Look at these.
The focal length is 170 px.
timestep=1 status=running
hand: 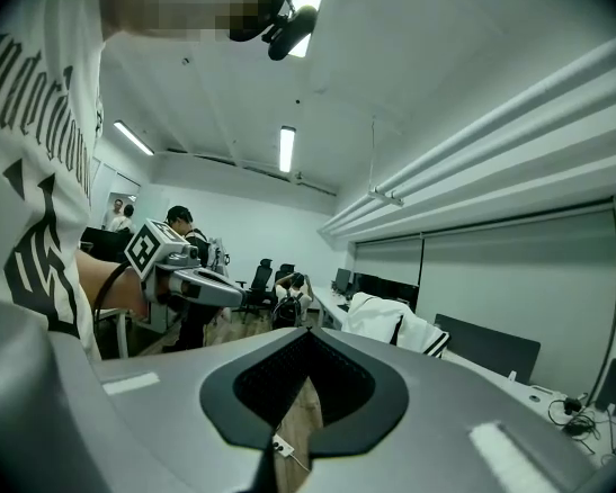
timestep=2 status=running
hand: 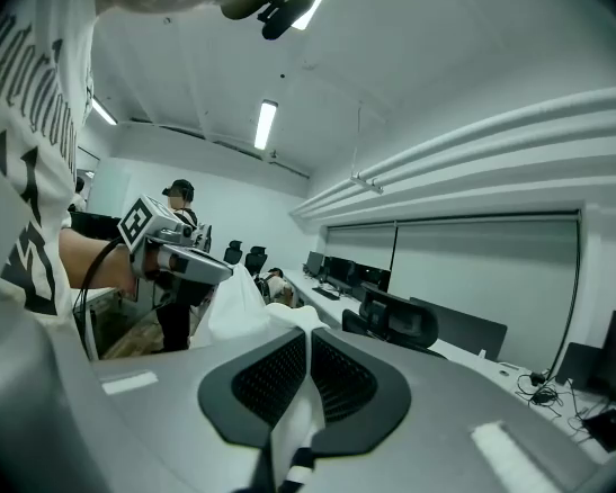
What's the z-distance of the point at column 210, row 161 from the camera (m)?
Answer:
3.20 m.
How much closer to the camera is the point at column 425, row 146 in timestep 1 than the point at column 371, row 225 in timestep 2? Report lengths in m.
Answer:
0.90 m.
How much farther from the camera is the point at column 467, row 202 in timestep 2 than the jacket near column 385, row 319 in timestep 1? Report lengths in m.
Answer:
0.57 m.
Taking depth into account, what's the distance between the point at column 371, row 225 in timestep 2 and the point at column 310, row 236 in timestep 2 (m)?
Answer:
1.62 m.
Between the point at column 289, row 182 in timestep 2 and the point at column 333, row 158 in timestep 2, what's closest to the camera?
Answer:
The point at column 333, row 158 in timestep 2.
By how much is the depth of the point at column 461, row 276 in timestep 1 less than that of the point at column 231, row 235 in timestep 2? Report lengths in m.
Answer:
2.23 m.
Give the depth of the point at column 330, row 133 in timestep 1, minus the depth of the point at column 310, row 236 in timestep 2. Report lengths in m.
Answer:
-1.36 m.
